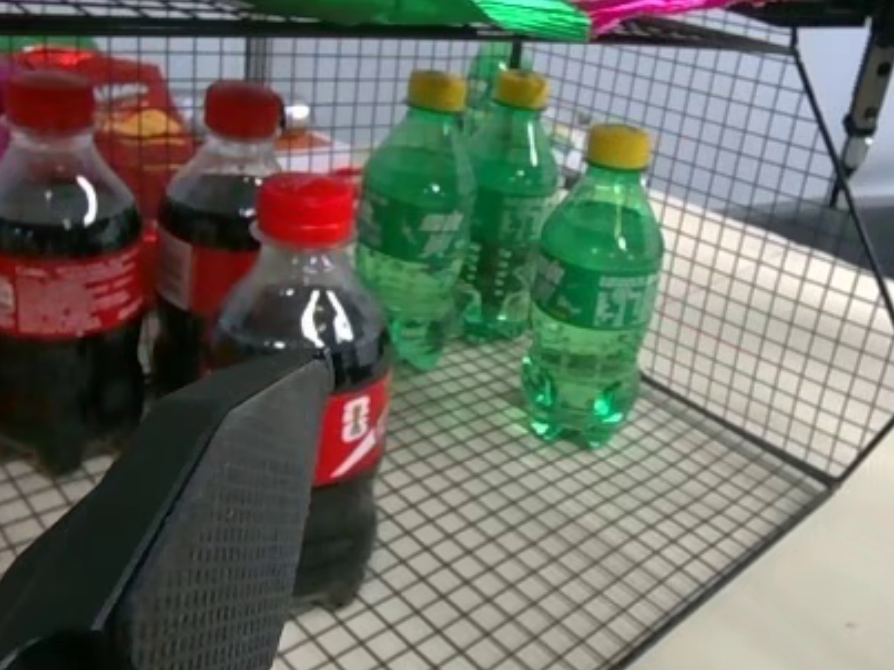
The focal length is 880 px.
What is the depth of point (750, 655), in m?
0.329
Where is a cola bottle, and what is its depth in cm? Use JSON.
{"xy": [52, 218], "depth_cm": 30.7}
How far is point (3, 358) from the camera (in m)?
0.320
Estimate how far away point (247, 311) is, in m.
0.268
